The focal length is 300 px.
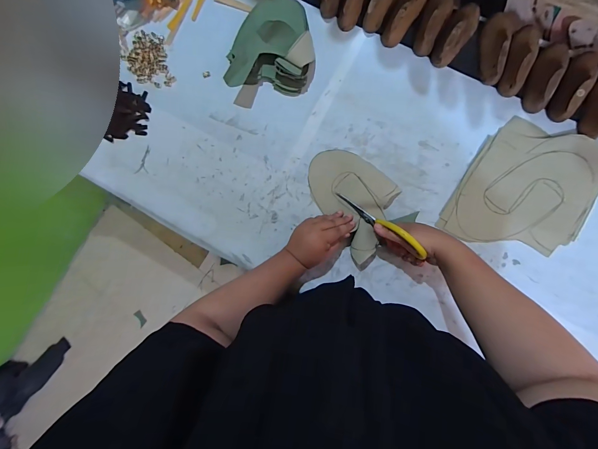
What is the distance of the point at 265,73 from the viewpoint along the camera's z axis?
660mm

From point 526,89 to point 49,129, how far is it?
5.290 ft

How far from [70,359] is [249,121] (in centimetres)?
188.1

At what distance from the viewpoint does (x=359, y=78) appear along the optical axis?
64.2 centimetres

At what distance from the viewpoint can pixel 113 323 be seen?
179.3cm

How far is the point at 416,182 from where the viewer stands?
613 millimetres

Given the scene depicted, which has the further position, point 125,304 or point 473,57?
point 125,304

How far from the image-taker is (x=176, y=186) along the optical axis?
2.237 ft

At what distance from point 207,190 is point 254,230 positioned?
0.139 metres

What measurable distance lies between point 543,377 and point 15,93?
144.7 cm

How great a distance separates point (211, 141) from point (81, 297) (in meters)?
1.547

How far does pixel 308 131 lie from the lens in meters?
0.650

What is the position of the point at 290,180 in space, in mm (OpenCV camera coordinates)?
(-19, -95, 650)

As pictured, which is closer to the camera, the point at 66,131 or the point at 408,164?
the point at 408,164

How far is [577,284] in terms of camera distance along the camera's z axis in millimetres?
554

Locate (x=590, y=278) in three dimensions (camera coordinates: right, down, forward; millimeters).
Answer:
(539, 100, 555)

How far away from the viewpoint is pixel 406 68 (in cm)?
62.9

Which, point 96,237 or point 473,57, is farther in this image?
point 96,237

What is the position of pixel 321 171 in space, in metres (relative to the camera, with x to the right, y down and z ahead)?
(0.047, -0.112, 0.638)

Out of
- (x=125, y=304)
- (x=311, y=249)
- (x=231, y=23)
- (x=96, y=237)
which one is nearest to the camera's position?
(x=311, y=249)

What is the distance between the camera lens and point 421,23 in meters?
0.609

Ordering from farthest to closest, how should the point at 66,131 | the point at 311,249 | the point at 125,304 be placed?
the point at 125,304
the point at 66,131
the point at 311,249

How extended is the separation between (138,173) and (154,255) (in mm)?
1256
